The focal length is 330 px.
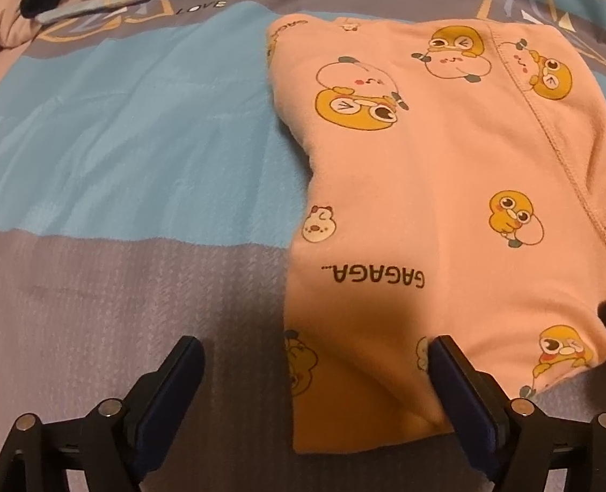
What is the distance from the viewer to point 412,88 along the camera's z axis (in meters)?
0.14

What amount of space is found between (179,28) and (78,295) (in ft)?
0.88

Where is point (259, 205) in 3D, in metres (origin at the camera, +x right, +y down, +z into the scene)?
(-0.020, -0.019, 0.153)

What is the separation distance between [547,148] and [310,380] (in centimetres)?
14.8

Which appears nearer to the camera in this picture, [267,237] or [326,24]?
[267,237]

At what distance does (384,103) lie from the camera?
4.96 inches

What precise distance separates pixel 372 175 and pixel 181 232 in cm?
9.2

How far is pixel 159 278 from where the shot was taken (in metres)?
0.14

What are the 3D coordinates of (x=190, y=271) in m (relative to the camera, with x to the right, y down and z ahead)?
(-0.050, 0.011, 0.140)

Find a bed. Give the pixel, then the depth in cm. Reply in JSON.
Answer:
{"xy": [104, 141], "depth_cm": 18.6}

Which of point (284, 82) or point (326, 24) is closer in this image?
point (284, 82)

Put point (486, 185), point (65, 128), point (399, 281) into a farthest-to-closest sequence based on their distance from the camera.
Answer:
point (65, 128) > point (486, 185) > point (399, 281)

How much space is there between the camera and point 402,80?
14.5 centimetres

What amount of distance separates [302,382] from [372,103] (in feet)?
0.36

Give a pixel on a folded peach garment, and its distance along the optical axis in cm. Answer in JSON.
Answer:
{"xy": [437, 183], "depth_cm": 12.7}

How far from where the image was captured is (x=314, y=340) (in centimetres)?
10.7

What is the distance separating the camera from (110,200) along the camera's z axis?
162 millimetres

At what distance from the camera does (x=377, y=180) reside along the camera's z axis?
4.47 inches

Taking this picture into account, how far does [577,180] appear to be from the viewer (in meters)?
0.11
